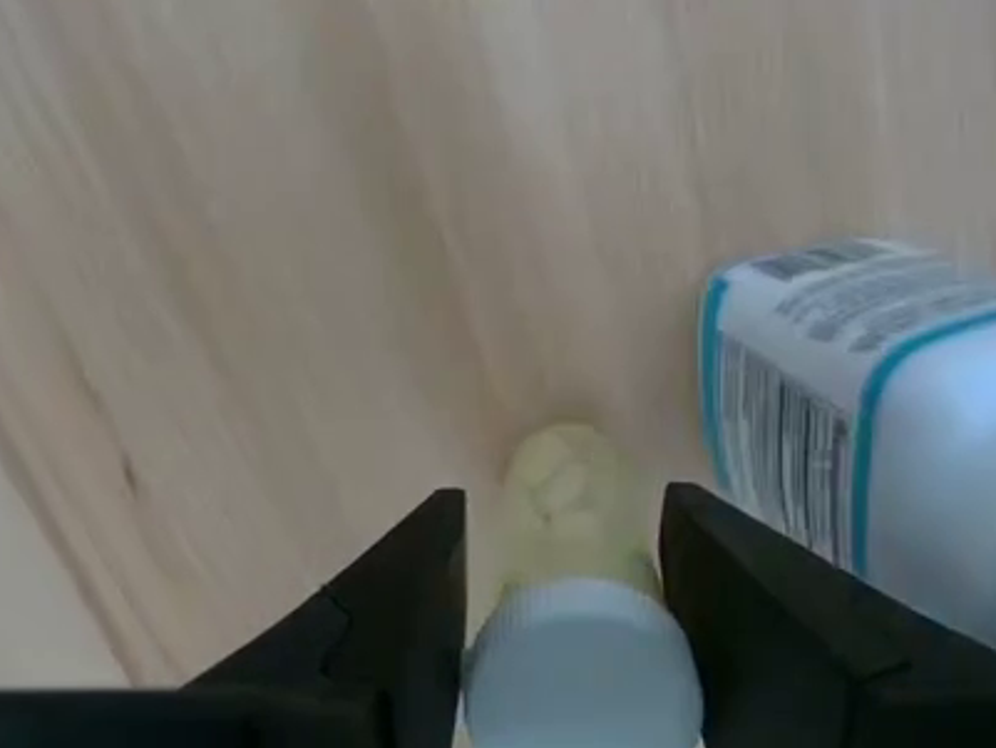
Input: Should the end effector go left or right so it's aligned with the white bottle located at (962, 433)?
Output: Right, judging by the image.
